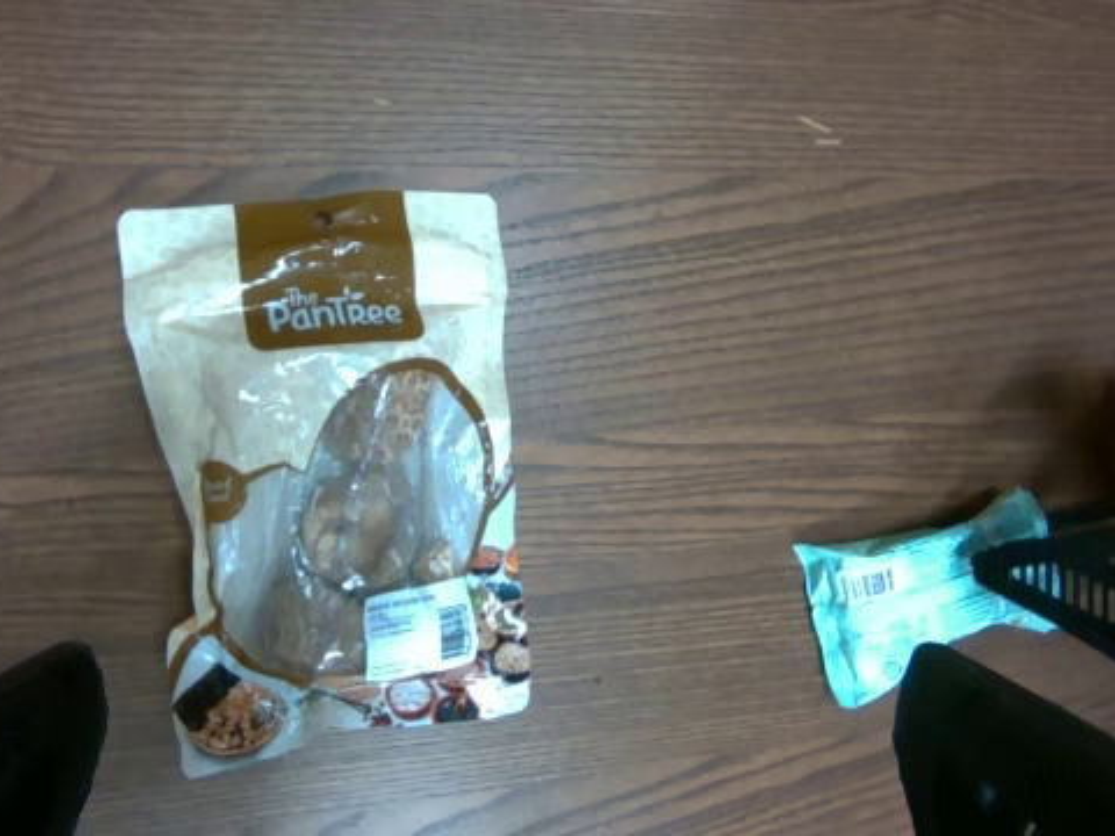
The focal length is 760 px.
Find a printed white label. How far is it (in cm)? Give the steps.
Pixel: (421, 618)
Endpoints: (365, 641), (472, 619)
Apparent span = √((472 - 365)² + (641 - 619)²) = 109 px
Actual span ≈ 4.6 cm
Depth = focal length × actual span / apparent span = 760 × 4.6 / 109 = 32.1 cm
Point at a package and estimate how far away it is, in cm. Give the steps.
Pixel: (317, 305)
Endpoints: (307, 201), (350, 729)
Apparent span = √((350 - 307)² + (729 - 201)²) = 530 px
Actual span ≈ 21.8 cm
Depth = focal length × actual span / apparent span = 760 × 21.8 / 530 = 31.3 cm
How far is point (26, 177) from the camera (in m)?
0.299
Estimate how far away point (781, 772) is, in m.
0.379
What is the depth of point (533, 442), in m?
0.346
